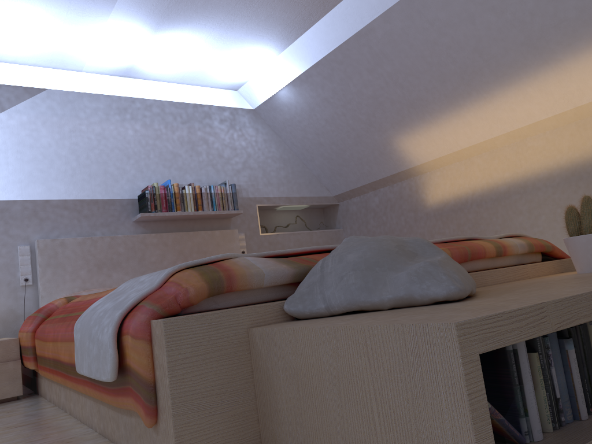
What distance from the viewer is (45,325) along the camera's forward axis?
243 cm

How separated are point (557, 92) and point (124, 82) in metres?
3.37

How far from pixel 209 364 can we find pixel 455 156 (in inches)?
136

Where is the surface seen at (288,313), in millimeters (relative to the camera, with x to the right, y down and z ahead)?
(-19, 235, 1315)

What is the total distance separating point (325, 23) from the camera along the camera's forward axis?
3.91 metres

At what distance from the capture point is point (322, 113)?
4641mm

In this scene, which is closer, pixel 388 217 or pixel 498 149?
pixel 498 149

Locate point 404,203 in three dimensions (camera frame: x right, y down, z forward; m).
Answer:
(1.00, -0.17, 4.72)

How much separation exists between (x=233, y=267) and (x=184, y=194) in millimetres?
3021

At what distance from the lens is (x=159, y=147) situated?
4478 millimetres

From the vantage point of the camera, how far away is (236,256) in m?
1.53

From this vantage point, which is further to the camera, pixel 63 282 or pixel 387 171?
pixel 387 171

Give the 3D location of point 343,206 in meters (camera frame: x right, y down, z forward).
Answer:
(0.51, -0.17, 5.44)

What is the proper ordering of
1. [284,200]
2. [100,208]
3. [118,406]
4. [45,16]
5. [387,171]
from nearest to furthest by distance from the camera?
[118,406] < [45,16] < [100,208] < [387,171] < [284,200]

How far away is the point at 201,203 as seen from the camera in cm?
438

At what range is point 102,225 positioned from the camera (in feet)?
13.4

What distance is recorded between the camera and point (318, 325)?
107 cm

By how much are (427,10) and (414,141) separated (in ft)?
3.81

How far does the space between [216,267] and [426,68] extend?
2.89 m

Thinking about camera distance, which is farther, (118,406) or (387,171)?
(387,171)

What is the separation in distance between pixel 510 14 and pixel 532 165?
3.58 ft

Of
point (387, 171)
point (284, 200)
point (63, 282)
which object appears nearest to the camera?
point (63, 282)

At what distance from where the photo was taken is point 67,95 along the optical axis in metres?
4.13
